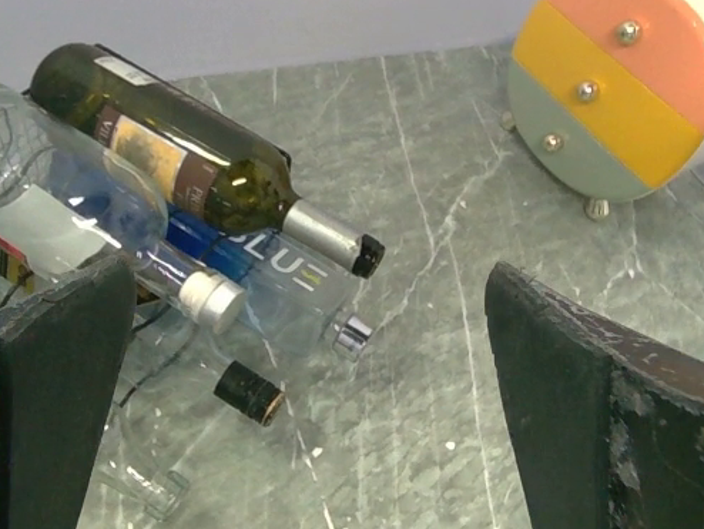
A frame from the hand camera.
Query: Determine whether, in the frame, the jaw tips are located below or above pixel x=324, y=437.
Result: above
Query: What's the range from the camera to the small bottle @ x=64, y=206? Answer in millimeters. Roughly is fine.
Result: 436 mm
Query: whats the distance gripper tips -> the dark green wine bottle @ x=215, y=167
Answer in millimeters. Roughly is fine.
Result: 288 mm
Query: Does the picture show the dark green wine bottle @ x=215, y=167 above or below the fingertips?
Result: above
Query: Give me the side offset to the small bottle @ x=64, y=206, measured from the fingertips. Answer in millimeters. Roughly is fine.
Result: left 186 mm
